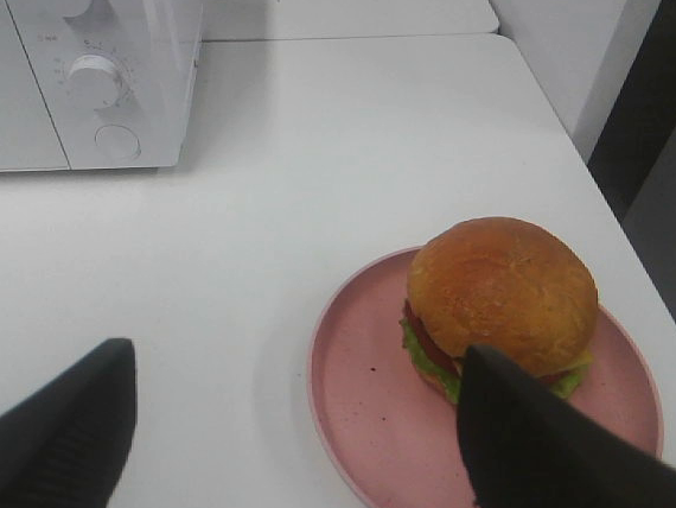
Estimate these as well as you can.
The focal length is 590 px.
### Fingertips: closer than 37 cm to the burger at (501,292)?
yes

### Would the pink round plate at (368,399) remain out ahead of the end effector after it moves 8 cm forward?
yes

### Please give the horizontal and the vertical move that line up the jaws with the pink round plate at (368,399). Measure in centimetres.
Correction is 4.4 cm to the right and 15.7 cm down.

